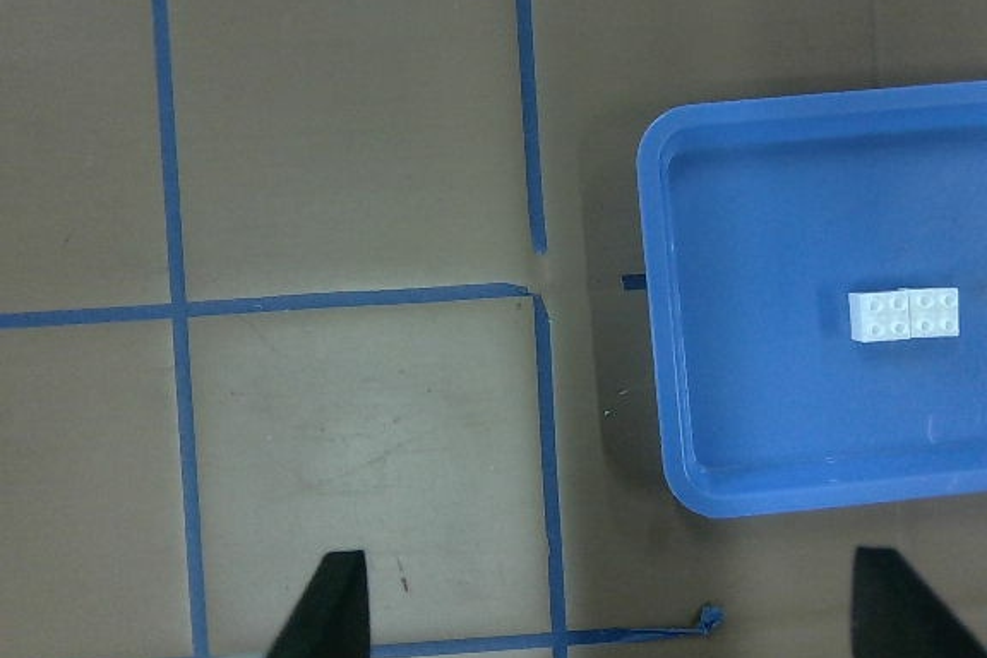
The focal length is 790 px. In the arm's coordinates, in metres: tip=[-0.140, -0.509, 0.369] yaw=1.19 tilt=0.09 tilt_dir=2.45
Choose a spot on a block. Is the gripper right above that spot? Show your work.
Block: at (878, 312)
Spot straight below the gripper: (556, 348)
Gap right in the picture ~ 0.209 m
Gap up in the picture ~ 0.022 m
Picture right, in the arm's axes = (cos(yaw), sin(yaw)) = (cos(1.19), sin(1.19)) = (0.372, 0.928)
Picture up, in the arm's axes = (-sin(yaw), cos(yaw)) = (-0.928, 0.372)
Move = gap right * picture right + gap up * picture up = 0.209 * (0.372, 0.928) + 0.022 * (-0.928, 0.372) = (0.057, 0.202) m
Target = tip + move = (-0.140, -0.509) + (0.057, 0.202) = (-0.083, -0.307) m
Length of the move = sqrt(0.057**2 + 0.202**2) = 0.210 m
Lined up (within 0.02 m)? 0.210 >= 0.02, so no
